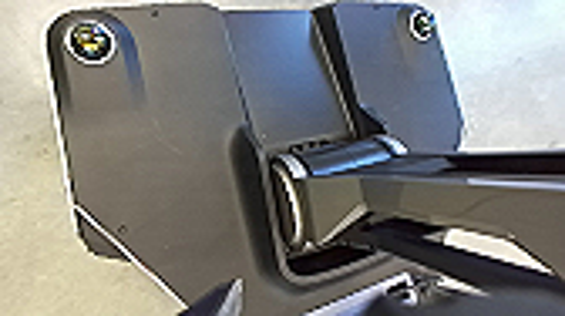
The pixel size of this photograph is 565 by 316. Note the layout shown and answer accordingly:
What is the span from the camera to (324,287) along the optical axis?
435mm

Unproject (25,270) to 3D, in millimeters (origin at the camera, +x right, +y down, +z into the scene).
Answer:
(-504, 221, 597)

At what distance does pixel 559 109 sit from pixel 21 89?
1.66 m

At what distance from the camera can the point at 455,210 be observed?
0.627ft

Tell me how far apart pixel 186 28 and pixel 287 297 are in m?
0.39

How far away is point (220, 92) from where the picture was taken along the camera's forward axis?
42.3 centimetres

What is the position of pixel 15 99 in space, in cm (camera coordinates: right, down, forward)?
(-51.5, -11.4, 58.7)

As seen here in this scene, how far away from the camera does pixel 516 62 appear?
1098 mm

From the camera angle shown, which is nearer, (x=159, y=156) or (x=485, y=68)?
(x=159, y=156)

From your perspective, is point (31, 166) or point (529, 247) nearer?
point (529, 247)

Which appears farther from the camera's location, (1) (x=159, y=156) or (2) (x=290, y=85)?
(2) (x=290, y=85)

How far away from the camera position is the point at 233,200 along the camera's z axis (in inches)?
15.87

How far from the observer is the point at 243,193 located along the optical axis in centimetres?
40.2

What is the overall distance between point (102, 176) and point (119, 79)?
12.3 centimetres

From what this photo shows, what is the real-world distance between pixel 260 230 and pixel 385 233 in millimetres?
172

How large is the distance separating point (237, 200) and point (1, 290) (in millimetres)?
548

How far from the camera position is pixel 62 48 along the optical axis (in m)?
0.36

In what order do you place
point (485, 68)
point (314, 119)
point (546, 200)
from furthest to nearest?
1. point (485, 68)
2. point (314, 119)
3. point (546, 200)

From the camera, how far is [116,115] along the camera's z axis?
37.6 cm

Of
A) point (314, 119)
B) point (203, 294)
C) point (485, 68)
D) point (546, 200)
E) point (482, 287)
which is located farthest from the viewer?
point (485, 68)

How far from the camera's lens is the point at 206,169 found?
1.312 feet

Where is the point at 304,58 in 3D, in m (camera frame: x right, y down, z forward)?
(0.038, -0.171, 0.525)

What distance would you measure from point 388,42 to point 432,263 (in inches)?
17.14
